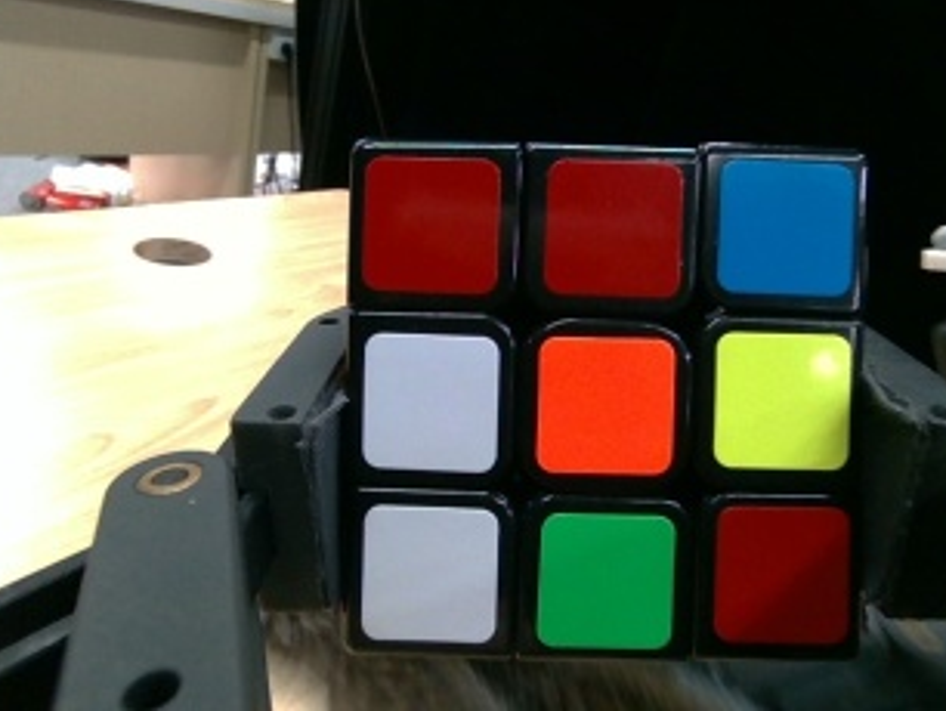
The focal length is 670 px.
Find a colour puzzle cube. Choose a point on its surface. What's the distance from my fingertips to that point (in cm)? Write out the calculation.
Where the fingertips would meet: at (569, 351), depth ≈ 11.2 cm
Colour puzzle cube: at (598, 508), depth ≈ 8.5 cm
Forward = object depth - fingertip depth = 8.5 - 11.2 = -2.7 cm
Right of the fingertips ≈ 0.1 cm
Down from the fingertips ≈ 1.9 cm
Distance = √(forward² + right² + down²) = √((-2.7)² + 0.1² + 1.9²) = 3.3 cm
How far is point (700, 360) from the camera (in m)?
0.083
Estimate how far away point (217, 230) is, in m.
0.505
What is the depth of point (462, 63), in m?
1.313
